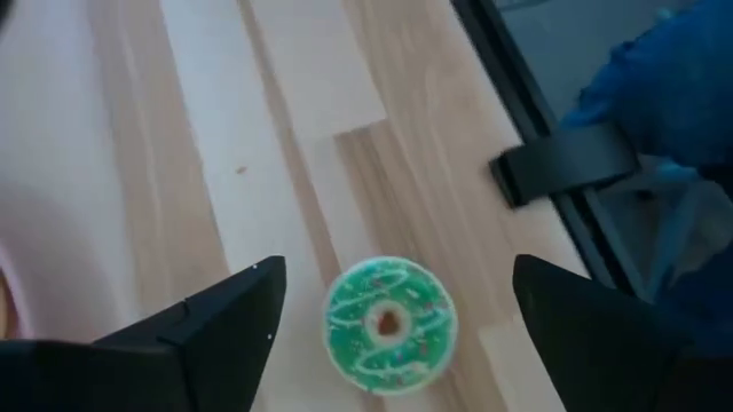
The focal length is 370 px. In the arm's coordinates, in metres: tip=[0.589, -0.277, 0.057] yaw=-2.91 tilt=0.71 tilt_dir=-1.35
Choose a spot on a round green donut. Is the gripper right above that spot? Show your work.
Round green donut: at (389, 324)
Where the gripper would land: (397, 287)
Offset right in the image ≈ -0.004 m
Offset up in the image ≈ -0.012 m
Image right, in the arm's axes = (cos(yaw), sin(yaw)) = (cos(-2.91), sin(-2.91)) = (-0.973, -0.230)
Image up, in the arm's axes = (-sin(yaw), cos(yaw)) = (0.230, -0.973)
Move = offset right × image right + offset up × image up = -0.004 × (-0.973, -0.230) + (-0.012) × (0.230, -0.973) = (0.001, 0.013) m
New position = tip + move = (0.589, -0.277) + (0.001, 0.013) = (0.590, -0.264) m
Distance to move = √(0.001² + 0.013²) = 0.013 m
Lined up (within 0.02 m)? 0.013 < 0.02, so yes
